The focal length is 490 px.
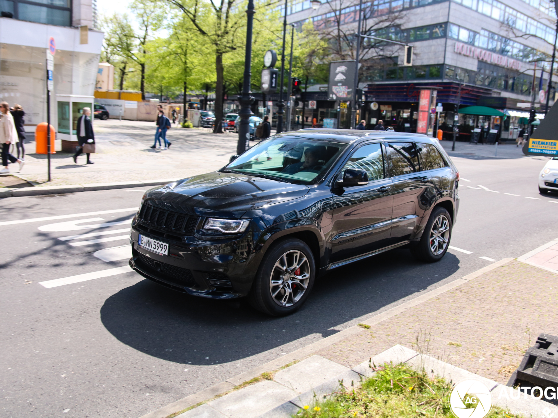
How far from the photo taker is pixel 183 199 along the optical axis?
457 centimetres

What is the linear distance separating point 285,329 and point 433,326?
1344 mm

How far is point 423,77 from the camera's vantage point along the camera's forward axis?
45933mm

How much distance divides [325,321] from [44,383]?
7.98 feet

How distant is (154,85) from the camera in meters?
66.9

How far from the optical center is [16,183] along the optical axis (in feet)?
35.5

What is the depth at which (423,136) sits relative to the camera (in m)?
6.92

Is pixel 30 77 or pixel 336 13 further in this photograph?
pixel 336 13

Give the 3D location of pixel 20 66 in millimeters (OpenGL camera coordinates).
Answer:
(-11617, 6400, -22110)

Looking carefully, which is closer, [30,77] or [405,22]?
[30,77]

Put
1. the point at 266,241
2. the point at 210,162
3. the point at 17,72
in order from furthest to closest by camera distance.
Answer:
the point at 17,72 → the point at 210,162 → the point at 266,241

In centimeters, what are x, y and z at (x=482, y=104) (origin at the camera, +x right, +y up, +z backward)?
(2003, 1027, -4763)

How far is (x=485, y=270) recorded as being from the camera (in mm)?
6286

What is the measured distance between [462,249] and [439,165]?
1.62 meters

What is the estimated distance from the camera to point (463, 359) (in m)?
3.73

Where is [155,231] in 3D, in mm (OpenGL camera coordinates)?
(-1166, -215, -4620)

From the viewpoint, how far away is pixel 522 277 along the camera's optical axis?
20.0 feet

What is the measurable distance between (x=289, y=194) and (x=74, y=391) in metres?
2.47

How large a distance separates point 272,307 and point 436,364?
1.62m

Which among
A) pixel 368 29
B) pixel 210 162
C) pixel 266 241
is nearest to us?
pixel 266 241

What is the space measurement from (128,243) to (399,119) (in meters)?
45.2

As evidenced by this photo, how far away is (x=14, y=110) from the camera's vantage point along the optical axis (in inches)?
590

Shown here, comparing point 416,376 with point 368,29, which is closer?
point 416,376
